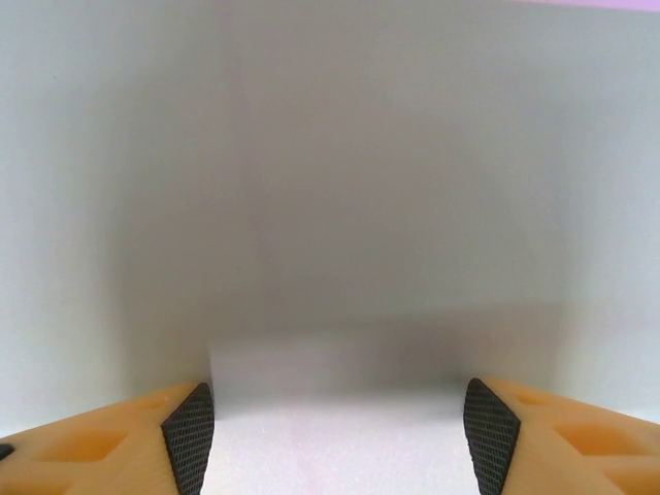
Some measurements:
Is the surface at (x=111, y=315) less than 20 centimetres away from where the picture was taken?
Yes
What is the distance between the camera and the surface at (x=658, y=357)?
About 9.3 centimetres
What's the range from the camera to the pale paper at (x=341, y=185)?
About 8.4 centimetres
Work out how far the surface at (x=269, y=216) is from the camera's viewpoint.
About 8.6 centimetres
